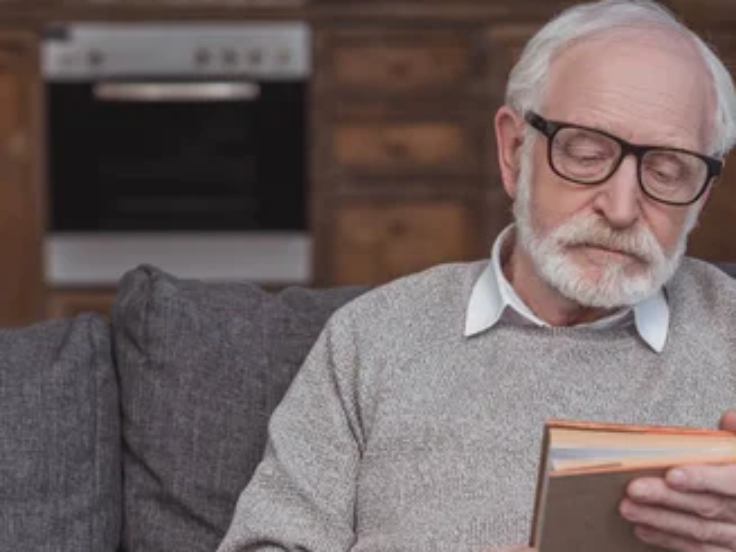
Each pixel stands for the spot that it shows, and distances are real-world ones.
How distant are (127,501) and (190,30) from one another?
3.82 metres

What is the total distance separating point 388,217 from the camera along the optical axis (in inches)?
232

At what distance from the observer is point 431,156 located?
19.4ft

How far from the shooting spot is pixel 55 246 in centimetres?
595

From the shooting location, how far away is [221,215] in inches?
235

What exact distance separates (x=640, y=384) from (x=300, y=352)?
36 cm

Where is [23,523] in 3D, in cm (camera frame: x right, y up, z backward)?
(-33, -24, -206)

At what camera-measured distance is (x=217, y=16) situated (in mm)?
5837

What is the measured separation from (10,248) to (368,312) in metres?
4.03

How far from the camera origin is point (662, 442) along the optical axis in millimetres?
1602

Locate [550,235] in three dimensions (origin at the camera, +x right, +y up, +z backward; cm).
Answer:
(17, 4, -205)

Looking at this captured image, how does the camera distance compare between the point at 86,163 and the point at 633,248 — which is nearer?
the point at 633,248

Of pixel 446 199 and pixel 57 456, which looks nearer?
pixel 57 456

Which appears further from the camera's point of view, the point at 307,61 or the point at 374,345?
the point at 307,61

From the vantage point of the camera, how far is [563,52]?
81.3 inches

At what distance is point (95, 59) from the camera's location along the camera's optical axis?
5.85 metres

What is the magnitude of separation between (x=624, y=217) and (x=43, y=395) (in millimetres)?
591

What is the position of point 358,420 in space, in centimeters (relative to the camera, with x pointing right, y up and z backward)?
(-1, -14, -204)

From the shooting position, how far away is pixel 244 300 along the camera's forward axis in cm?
220

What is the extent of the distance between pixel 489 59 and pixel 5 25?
4.33 ft

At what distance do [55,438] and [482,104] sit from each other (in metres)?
3.88
